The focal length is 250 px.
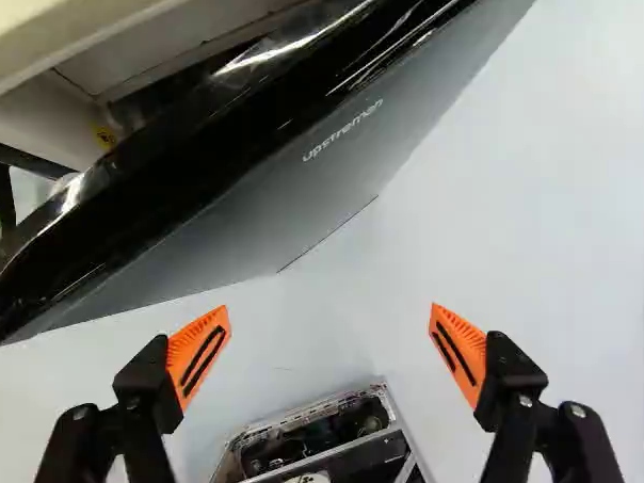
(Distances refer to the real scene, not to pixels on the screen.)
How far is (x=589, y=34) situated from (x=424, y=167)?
0.895 meters

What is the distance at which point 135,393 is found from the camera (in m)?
0.102

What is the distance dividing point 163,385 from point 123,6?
0.198 metres

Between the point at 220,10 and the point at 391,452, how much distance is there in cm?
78.6

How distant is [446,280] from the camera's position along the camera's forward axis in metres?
0.908

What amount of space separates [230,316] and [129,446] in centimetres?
88.4

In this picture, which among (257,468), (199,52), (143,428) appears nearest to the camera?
(143,428)

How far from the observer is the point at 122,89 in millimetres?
277

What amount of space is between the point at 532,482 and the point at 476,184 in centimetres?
101.0

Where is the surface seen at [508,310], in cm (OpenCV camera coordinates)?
(68.2, 25.4, 89.9)

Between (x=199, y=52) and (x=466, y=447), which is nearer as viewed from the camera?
(x=199, y=52)

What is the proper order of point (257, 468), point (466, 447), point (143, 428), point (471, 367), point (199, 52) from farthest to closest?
point (466, 447)
point (257, 468)
point (199, 52)
point (471, 367)
point (143, 428)

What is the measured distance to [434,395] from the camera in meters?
0.877

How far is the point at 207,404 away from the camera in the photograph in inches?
35.00

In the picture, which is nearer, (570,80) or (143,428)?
(143,428)

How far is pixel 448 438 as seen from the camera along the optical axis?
2.838 feet

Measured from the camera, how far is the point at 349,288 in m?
0.909

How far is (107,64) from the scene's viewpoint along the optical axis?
0.784ft

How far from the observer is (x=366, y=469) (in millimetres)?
539

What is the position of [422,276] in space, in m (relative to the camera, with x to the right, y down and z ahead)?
(0.365, 0.129, 0.910)

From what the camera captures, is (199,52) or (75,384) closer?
(199,52)

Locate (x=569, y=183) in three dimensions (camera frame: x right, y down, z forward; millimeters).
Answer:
(931, -217, 930)

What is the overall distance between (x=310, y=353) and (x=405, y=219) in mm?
594
